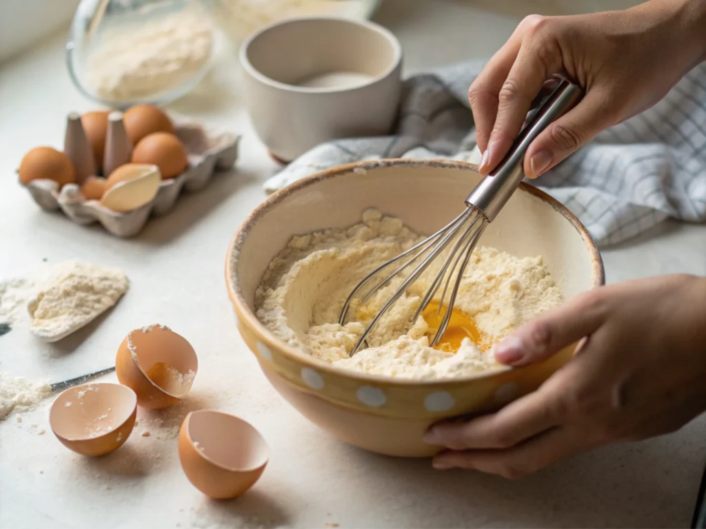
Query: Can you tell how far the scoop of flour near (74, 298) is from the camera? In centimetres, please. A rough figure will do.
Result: About 74 cm.
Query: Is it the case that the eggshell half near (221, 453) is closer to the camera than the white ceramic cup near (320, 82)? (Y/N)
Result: Y
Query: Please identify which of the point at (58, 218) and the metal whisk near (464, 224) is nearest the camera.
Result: That's the metal whisk near (464, 224).
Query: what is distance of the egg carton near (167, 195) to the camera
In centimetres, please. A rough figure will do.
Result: About 84 cm.
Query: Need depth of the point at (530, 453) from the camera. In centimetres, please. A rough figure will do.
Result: I'd say 59 cm.
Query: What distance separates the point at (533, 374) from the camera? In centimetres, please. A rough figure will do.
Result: That's 59 cm.
